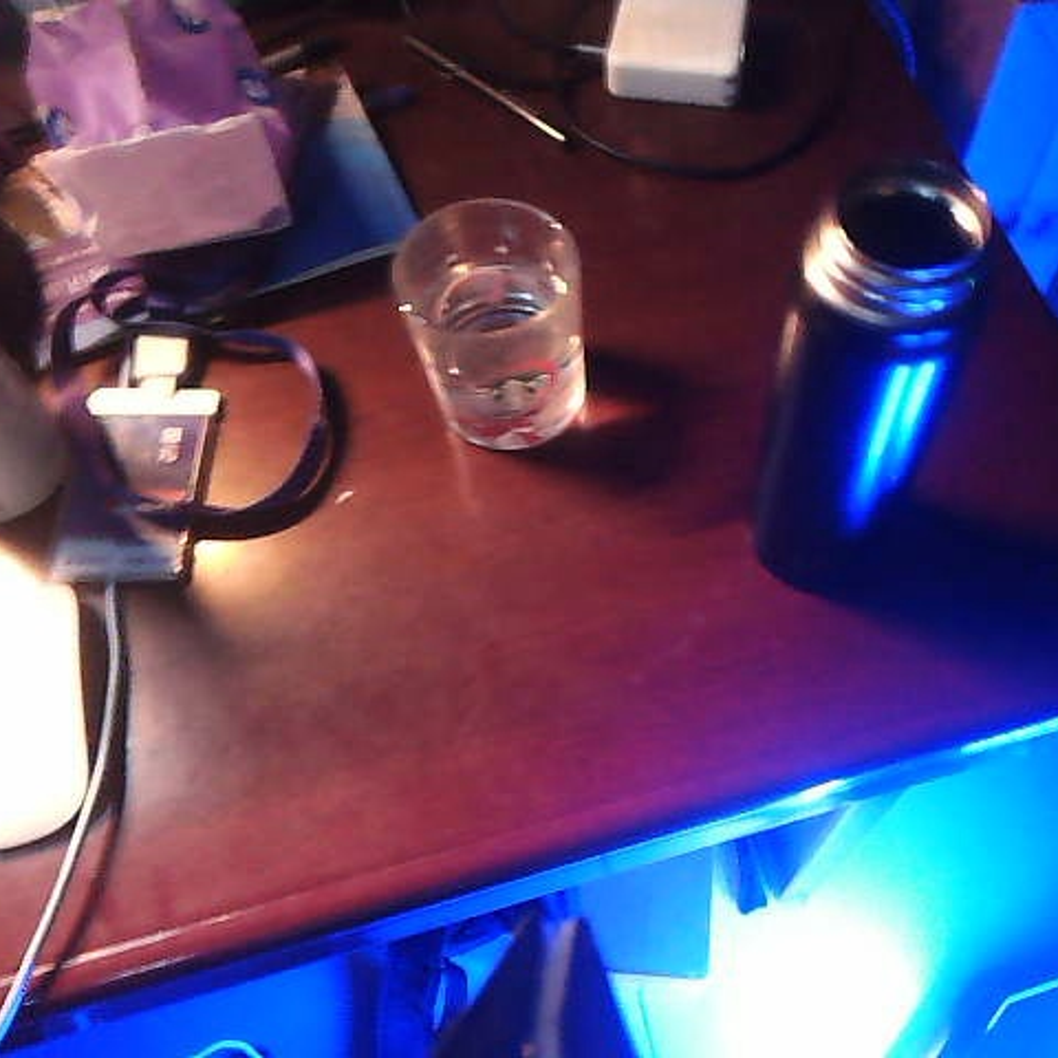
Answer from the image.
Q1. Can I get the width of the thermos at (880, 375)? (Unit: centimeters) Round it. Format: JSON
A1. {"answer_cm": 6}

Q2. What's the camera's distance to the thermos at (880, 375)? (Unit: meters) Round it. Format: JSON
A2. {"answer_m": 0.32}

